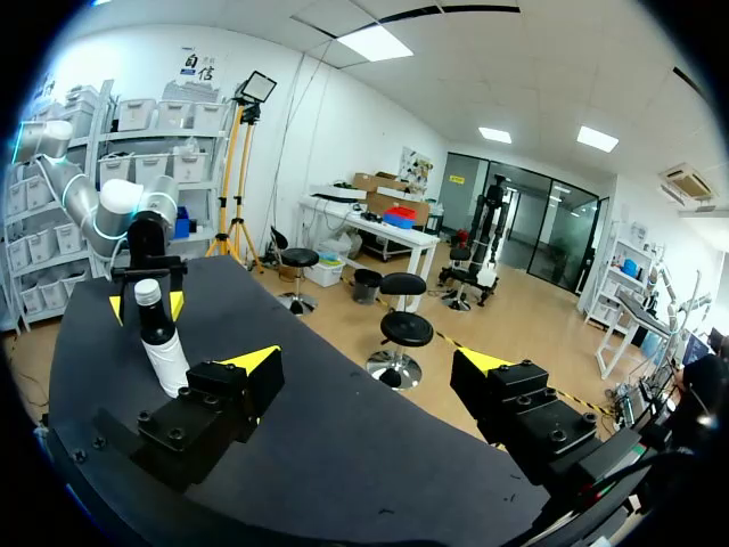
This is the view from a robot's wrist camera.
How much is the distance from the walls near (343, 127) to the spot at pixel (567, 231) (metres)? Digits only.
4.70
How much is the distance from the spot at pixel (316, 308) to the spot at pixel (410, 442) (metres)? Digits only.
1.85
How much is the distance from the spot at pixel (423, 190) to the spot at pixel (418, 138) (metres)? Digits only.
1.19
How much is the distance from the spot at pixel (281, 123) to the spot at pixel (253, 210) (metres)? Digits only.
1.03
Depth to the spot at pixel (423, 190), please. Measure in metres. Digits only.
4.96
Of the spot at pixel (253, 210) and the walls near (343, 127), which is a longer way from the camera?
walls near (343, 127)
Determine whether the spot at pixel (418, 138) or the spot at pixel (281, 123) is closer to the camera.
spot at pixel (281, 123)
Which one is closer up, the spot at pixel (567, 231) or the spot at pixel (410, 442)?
spot at pixel (410, 442)
